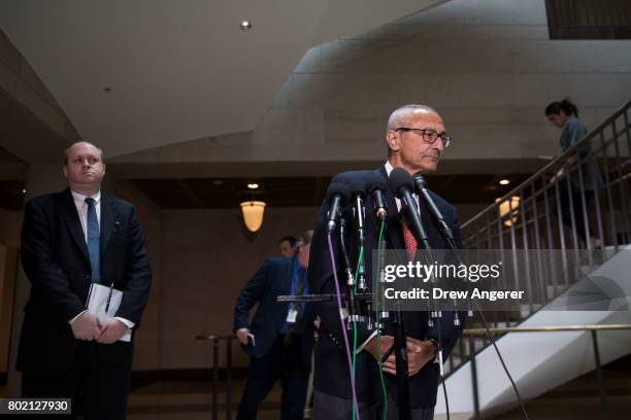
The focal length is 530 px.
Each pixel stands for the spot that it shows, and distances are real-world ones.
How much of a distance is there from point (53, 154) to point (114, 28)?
2.20 metres

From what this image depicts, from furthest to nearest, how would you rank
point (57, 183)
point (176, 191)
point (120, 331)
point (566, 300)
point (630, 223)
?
1. point (176, 191)
2. point (57, 183)
3. point (630, 223)
4. point (120, 331)
5. point (566, 300)

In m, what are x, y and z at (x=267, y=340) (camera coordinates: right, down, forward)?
(-0.34, 0.93, 3.77)

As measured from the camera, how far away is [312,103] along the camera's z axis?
6.48 meters

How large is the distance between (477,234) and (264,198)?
482cm

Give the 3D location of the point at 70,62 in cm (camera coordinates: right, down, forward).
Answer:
(-213, -129, 459)

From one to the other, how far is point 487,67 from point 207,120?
11.6ft

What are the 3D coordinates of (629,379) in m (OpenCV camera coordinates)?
(1.85, 1.00, 3.10)

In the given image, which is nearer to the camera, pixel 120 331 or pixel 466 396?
pixel 120 331

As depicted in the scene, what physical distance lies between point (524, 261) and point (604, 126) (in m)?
3.32

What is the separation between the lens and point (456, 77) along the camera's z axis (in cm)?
655

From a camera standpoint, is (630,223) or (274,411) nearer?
(630,223)

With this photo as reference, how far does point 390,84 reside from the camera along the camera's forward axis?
6535 millimetres

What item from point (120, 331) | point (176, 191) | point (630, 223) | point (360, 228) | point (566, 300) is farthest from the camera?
point (176, 191)

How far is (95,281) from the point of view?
2129 mm

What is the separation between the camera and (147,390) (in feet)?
26.7

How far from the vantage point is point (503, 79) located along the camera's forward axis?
21.5ft

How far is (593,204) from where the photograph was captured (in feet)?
18.4

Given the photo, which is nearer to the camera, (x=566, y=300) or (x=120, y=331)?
(x=566, y=300)

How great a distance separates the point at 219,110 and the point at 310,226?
482cm

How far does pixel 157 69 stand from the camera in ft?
15.9

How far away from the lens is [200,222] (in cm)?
1037

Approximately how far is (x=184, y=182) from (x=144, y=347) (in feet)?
11.6
